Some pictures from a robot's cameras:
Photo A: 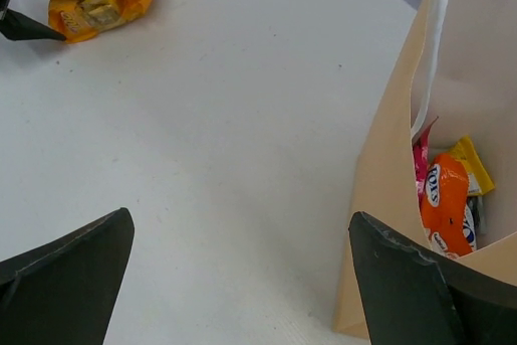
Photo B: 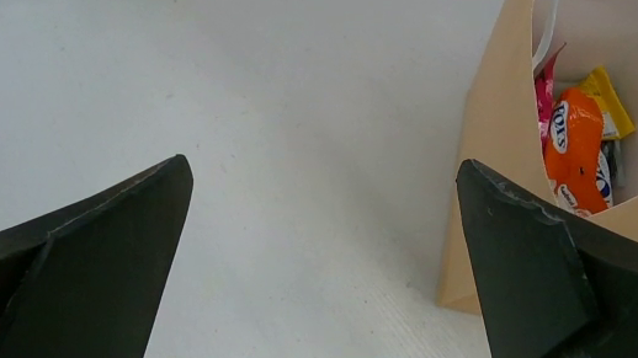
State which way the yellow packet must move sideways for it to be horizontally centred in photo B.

Left.

